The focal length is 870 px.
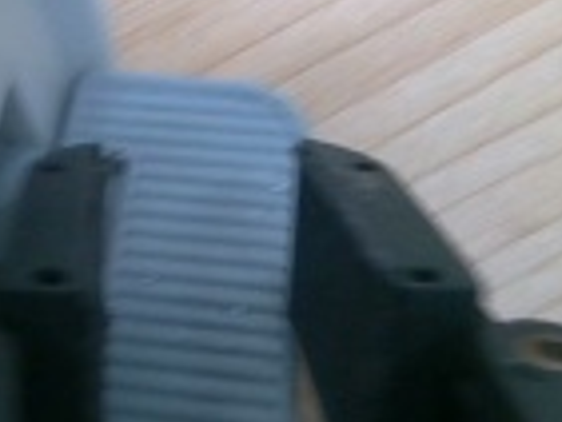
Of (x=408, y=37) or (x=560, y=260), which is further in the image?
(x=408, y=37)

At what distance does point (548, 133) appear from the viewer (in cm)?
14.4

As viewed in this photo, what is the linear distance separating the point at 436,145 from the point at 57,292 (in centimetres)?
8.7

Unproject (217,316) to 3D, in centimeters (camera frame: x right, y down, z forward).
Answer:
(-0.8, 1.2, 10.3)

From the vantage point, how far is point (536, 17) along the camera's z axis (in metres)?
0.155

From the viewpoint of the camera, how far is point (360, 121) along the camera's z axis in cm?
14.8

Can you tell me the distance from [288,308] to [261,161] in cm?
2.4

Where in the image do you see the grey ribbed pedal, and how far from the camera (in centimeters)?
[197,348], 10.1 centimeters

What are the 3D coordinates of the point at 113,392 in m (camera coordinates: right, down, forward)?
(-0.019, 0.021, 0.098)

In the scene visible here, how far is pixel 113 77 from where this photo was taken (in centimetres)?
13.3

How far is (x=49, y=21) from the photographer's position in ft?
0.410

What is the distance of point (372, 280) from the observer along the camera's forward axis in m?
0.078

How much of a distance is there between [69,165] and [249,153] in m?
0.031

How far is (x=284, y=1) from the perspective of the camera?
0.162 meters

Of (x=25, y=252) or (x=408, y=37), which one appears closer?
(x=25, y=252)

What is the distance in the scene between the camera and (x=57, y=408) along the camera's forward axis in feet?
0.238

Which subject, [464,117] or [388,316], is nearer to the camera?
[388,316]

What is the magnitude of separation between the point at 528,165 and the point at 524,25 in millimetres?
28
